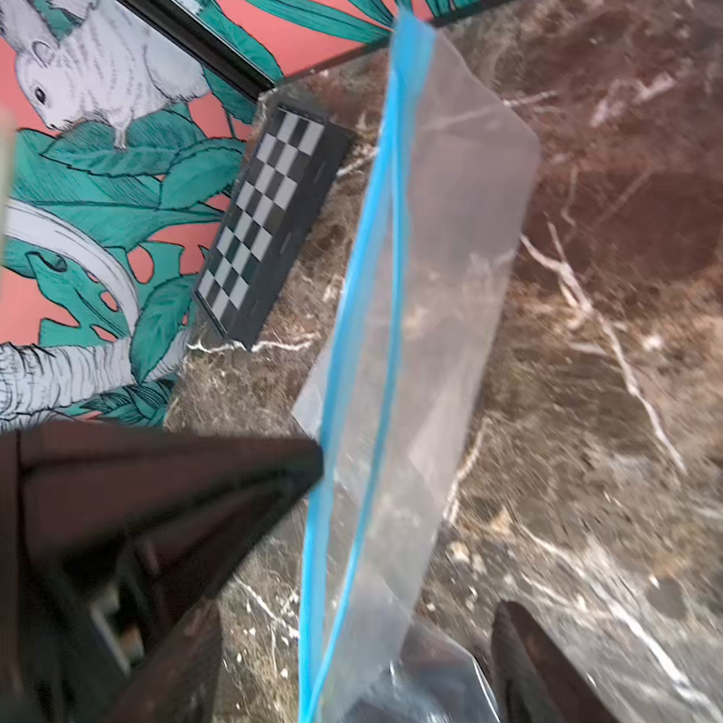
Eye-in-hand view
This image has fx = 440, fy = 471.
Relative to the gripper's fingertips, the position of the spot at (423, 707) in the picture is lower.
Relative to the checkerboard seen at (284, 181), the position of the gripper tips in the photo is lower.
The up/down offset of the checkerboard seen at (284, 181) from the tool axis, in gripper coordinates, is 46 millimetres up.
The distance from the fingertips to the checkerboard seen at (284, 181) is 439 millimetres.
